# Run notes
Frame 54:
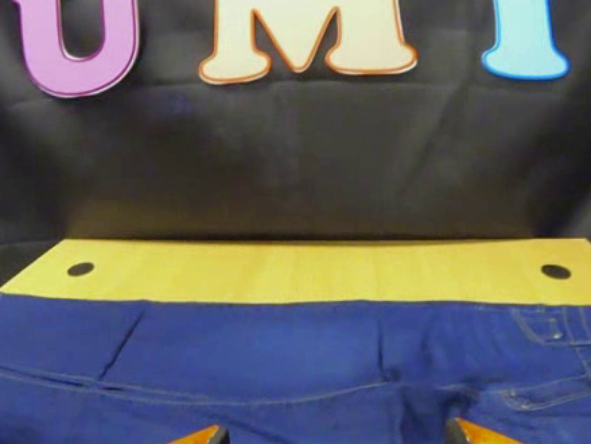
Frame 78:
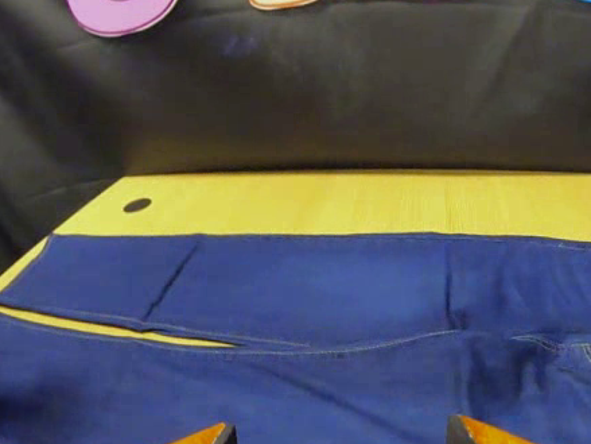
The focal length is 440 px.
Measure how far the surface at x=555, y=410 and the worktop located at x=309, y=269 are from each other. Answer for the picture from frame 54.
43 centimetres

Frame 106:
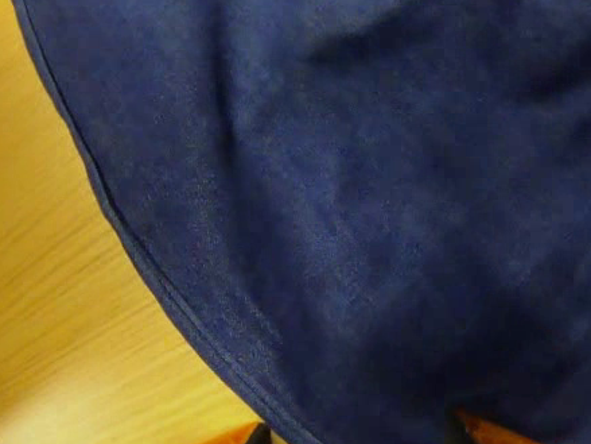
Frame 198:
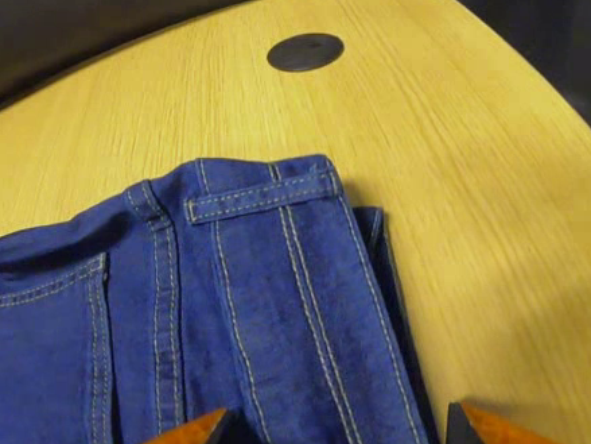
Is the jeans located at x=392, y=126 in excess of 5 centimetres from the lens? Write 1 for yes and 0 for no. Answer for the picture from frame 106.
1

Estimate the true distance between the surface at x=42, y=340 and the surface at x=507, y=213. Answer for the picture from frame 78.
Somewhere around 61 centimetres.

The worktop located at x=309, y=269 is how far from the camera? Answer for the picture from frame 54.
Roughly 67 centimetres from the viewpoint.

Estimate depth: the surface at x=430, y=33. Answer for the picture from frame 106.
12 centimetres, roughly.

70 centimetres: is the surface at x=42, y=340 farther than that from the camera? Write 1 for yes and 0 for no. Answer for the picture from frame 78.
0

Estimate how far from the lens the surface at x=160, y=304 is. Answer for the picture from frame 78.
It's roughly 46 centimetres from the lens.

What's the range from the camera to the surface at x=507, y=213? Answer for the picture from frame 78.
Close to 53 centimetres.

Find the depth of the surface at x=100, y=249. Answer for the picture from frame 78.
It's roughly 59 centimetres from the lens.

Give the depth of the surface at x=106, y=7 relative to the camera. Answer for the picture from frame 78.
I'd say 61 centimetres.

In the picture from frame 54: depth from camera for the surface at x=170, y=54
64 centimetres from the camera.

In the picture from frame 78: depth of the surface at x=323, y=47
Around 59 centimetres.

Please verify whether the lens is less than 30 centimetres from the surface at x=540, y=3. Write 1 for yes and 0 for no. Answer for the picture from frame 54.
0

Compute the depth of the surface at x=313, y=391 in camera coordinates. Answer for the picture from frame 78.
Approximately 32 centimetres.

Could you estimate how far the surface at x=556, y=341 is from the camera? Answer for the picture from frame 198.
The surface at x=556, y=341 sits about 14 centimetres away.

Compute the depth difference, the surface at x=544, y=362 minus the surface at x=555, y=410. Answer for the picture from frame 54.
Approximately 8 centimetres.

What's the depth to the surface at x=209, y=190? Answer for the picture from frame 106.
The depth is 13 centimetres.

